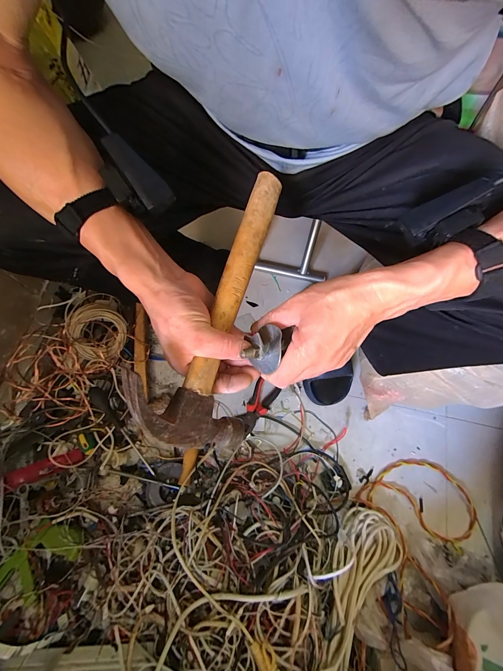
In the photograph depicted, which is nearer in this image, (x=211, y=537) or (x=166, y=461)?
(x=211, y=537)

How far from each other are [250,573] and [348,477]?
0.261 metres

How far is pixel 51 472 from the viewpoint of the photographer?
0.564m

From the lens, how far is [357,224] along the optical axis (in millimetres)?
393

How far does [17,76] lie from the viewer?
23.6 cm

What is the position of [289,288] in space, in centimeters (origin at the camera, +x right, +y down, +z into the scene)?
(10.0, -12.3, 73.8)

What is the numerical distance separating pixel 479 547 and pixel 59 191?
0.908 meters

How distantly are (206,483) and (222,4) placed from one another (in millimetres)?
652

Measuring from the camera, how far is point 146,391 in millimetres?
631

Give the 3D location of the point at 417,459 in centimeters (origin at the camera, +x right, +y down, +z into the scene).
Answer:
(36.3, 27.1, 62.0)

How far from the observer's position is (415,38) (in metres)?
0.180

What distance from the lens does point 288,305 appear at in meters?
0.285

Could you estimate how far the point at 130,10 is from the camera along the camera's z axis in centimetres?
20.9

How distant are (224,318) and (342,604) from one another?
558 mm

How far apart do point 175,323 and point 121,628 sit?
1.910 feet

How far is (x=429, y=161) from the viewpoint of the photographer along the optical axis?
323 millimetres

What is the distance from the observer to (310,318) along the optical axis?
26.2cm

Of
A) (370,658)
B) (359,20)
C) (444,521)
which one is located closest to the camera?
(359,20)

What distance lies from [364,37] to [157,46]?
163 mm

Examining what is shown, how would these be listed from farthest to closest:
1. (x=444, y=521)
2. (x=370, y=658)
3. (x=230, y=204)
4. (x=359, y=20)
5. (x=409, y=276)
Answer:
(x=444, y=521), (x=370, y=658), (x=230, y=204), (x=409, y=276), (x=359, y=20)

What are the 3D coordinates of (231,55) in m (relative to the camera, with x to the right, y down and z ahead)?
(-0.015, -0.210, 0.213)

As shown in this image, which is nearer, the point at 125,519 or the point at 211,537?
the point at 211,537

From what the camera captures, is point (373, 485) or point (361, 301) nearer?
point (361, 301)
